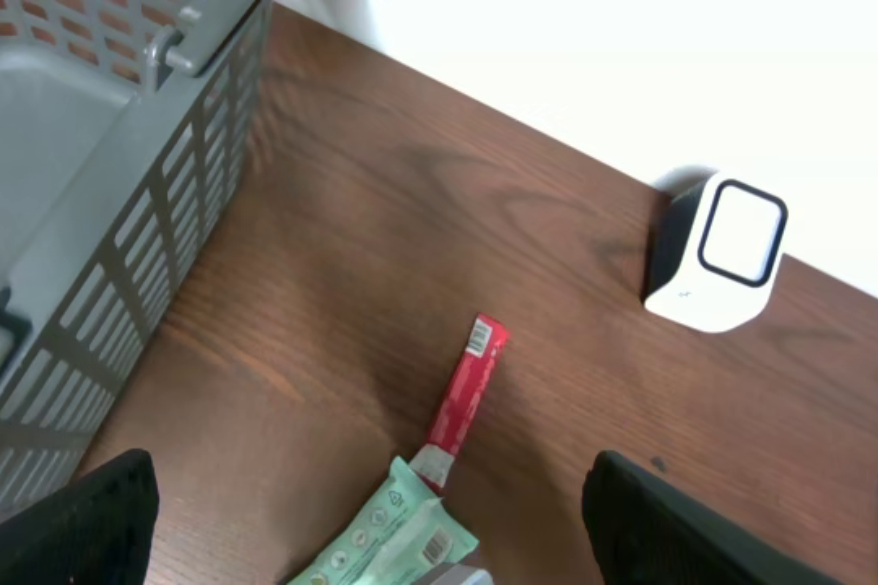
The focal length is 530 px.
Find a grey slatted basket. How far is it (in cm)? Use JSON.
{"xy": [46, 114], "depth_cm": 42.3}
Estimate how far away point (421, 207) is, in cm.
49.1
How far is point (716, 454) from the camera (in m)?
0.468
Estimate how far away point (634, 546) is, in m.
0.079
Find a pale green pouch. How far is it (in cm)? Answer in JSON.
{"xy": [404, 537], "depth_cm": 37.0}
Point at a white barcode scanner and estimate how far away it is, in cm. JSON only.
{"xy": [722, 226], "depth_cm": 45.6}
